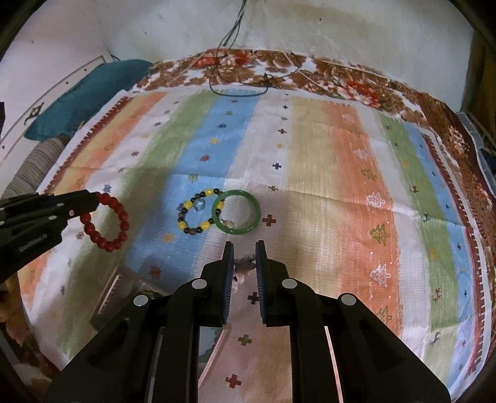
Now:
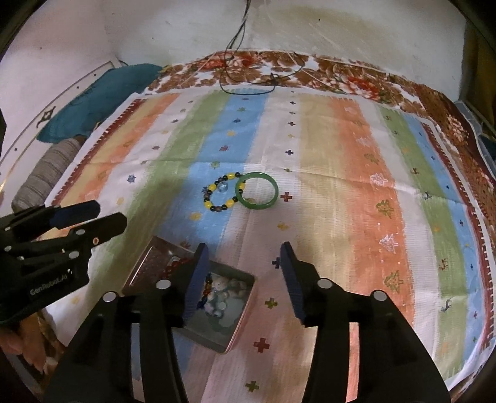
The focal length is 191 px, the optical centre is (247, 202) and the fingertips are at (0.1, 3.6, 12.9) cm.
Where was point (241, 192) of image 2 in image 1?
[219, 213]
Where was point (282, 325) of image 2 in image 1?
[255, 365]
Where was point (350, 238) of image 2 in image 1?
[337, 270]
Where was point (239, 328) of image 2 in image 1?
[210, 362]
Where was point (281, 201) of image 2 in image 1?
[263, 225]
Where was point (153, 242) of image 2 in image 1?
[120, 270]
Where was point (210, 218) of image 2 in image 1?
[183, 241]
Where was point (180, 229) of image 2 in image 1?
[151, 252]
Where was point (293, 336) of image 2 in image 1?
[266, 376]
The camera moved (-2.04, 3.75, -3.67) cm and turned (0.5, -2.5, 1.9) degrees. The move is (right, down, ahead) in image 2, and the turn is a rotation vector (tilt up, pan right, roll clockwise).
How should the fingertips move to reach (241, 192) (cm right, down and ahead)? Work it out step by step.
Match in image 1: (219, 213)
Lens distortion: small
Corrected for the turn = (219, 213) rotated by (-0.5, 2.5, -1.9) degrees = (228, 215)
Parallax in y = 215 - 192 = 23 px
Pixels from centre = 215 - 202 = 13 px
Depth = (focal length * move down - pixels from centre * move ahead) / parallax = (191 * 3.75 - 13 * (-3.67)) / 23 = (716.25 - (-47.71)) / 23 = 763.96 / 23 = 33.2 cm
Right of the camera = (x - centre x) * depth / focal length = (241 - 247) * 33.2 / 191 = -1.0 cm
Down from the camera = (y - centre y) * depth / focal length = (192 - 202) * 33.2 / 191 = -1.7 cm
Offset = (right, down, depth) - fingertips = (-1.0, -1.7, 33.2) - (0.1, 3.6, 12.9) = (-1.1, -5.3, 20.3) cm
Between the fingers? no
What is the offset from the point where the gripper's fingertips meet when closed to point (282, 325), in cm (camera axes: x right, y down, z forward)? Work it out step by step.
Match in image 1: (255, 365)
Lens distortion: too large to triangulate
Depth by eye ~ 19.8 cm
Right of the camera ~ 4.4 cm
Down from the camera ~ 15.3 cm
Offset = (right, down, depth) - fingertips = (4.4, 15.3, 19.8) - (0.1, 3.6, 12.9) = (4.3, 11.7, 6.9) cm
Between the fingers? no
